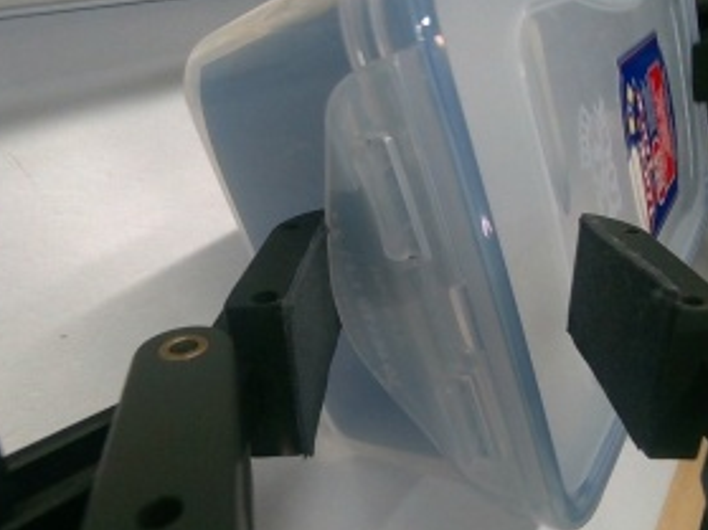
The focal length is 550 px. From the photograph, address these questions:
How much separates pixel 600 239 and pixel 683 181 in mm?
158

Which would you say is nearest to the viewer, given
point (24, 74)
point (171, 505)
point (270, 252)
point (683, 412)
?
point (171, 505)

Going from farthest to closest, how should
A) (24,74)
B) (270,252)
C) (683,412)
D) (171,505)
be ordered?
(24,74) → (270,252) → (683,412) → (171,505)

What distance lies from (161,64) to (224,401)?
0.171 meters

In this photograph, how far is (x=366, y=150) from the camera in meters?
0.096

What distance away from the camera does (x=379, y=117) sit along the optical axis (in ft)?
0.302

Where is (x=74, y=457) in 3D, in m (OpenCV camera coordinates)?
(-0.036, 0.025, 0.075)

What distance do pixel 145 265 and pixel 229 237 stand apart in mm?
26

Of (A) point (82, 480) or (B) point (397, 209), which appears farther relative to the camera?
(B) point (397, 209)

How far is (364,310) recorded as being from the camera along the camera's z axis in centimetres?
11.2

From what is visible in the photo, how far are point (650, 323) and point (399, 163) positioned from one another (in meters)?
0.047

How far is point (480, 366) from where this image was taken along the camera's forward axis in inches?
4.00

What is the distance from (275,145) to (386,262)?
0.034 meters

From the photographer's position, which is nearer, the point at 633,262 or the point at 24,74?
the point at 633,262

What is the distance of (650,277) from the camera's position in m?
0.079

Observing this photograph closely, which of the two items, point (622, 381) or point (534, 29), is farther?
point (534, 29)

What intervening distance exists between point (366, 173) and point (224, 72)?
1.46 inches

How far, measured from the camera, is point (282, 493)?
0.140m

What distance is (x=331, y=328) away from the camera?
0.347 ft

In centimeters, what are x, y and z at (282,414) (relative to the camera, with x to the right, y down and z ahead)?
(-1.0, 2.2, 8.4)

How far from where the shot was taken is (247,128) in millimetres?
116

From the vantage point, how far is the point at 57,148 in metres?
0.169

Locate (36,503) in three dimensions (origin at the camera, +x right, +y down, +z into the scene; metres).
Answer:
(-0.037, 0.028, 0.069)
